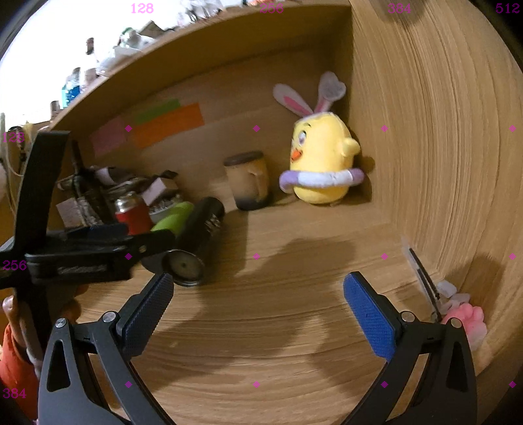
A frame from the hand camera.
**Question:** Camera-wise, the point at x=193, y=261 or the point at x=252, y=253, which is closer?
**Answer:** point at x=193, y=261

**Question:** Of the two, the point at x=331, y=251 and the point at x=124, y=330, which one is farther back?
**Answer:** point at x=331, y=251

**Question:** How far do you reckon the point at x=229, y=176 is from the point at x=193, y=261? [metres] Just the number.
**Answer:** 0.232

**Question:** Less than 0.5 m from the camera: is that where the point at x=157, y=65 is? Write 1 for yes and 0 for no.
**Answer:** 1

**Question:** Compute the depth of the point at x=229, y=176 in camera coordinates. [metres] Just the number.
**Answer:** 0.425

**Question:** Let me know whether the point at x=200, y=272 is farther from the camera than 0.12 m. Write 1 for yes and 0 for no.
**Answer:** 1

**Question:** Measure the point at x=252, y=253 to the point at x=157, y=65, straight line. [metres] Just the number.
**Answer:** 0.369

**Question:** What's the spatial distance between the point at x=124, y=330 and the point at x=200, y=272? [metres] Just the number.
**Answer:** 0.198

